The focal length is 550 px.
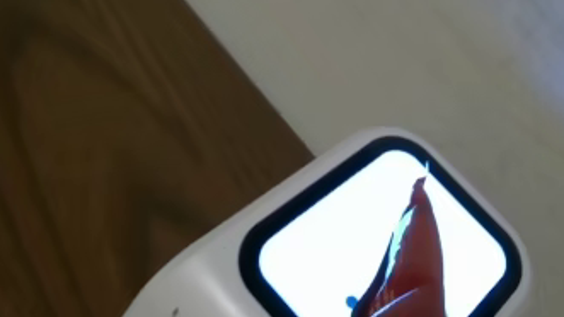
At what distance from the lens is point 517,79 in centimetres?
22.9

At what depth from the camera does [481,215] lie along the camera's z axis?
0.20 metres

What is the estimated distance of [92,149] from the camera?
0.864 ft

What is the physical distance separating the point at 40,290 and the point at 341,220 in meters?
0.11

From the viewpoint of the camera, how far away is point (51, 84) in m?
0.28

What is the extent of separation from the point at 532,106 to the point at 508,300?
90 millimetres

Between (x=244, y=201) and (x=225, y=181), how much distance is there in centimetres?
1.4

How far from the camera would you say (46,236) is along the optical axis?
0.23 meters

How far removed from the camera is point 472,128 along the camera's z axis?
0.25 metres

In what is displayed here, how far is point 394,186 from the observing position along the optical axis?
19.7 centimetres

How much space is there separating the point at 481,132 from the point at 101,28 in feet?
0.68

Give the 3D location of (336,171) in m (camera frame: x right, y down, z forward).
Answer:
(0.020, 0.005, 0.196)

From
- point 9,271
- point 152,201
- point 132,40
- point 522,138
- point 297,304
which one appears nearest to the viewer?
point 297,304

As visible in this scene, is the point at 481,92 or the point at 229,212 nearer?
the point at 481,92

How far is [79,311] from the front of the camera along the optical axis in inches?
8.35

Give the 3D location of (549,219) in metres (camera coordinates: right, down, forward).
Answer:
(0.120, 0.027, 0.232)

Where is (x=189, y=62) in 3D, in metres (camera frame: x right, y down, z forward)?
(-0.051, -0.055, 0.331)

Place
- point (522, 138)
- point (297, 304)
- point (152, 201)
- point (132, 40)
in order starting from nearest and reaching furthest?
point (297, 304)
point (522, 138)
point (152, 201)
point (132, 40)

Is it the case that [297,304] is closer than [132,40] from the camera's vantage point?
Yes

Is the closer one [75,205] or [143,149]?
[75,205]

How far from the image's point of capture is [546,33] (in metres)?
0.22

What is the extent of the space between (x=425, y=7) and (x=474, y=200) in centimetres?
10.1

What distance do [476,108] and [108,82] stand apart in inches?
7.11
